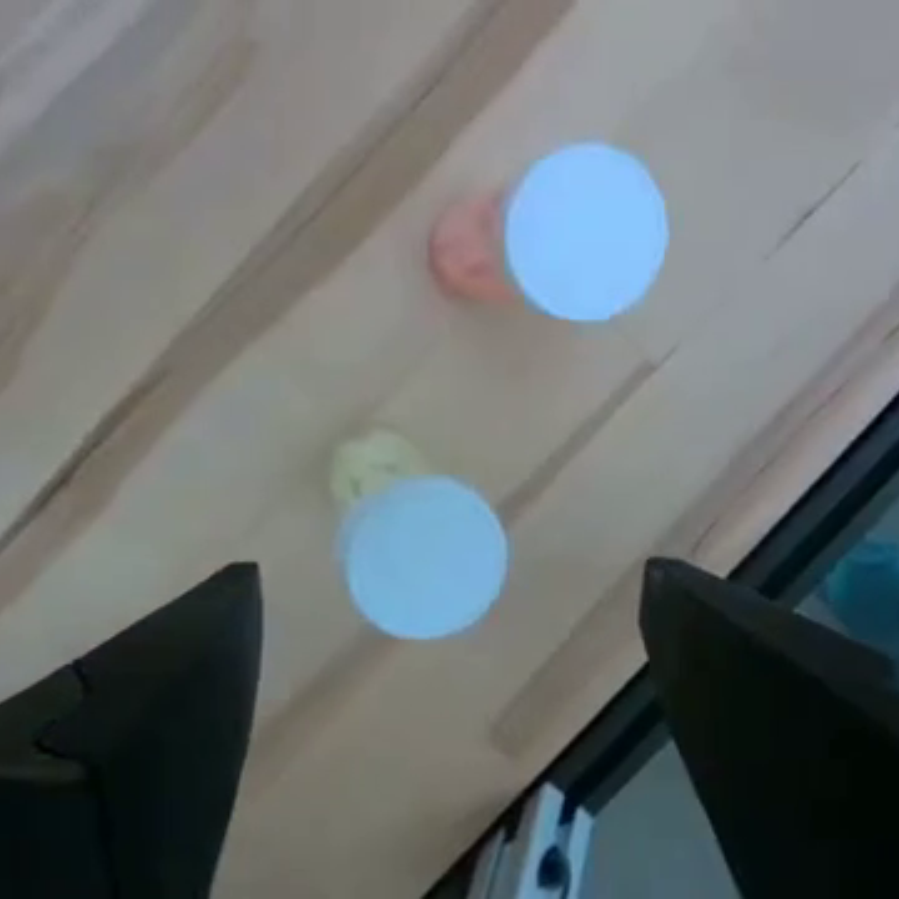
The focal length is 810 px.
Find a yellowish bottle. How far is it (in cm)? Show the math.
Location: (418, 535)
Edge pixels: (338, 541), (500, 524)
Apparent span = sqrt((500 - 338)**2 + (541 - 524)**2) = 163 px
Actual span ~ 3.1 cm
Distance from the camera = focal length * actual span / apparent span = 810 * 3.1 / 163 = 15.4 cm
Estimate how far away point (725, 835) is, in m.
0.086
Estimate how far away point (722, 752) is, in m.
0.085
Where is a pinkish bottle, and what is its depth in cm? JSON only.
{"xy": [558, 230], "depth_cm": 12.5}
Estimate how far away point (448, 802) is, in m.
0.226
